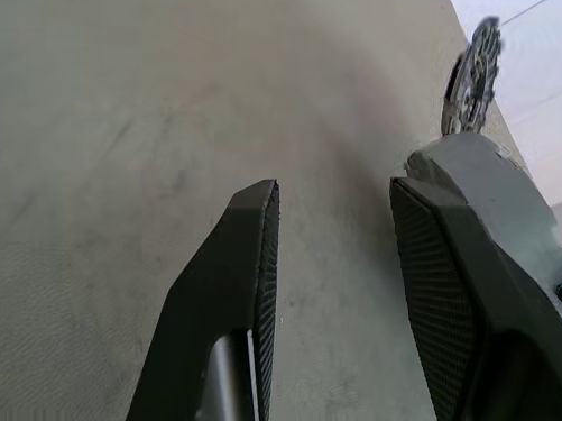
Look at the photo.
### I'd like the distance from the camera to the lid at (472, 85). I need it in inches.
9.2 in

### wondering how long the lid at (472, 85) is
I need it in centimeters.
6.1 cm

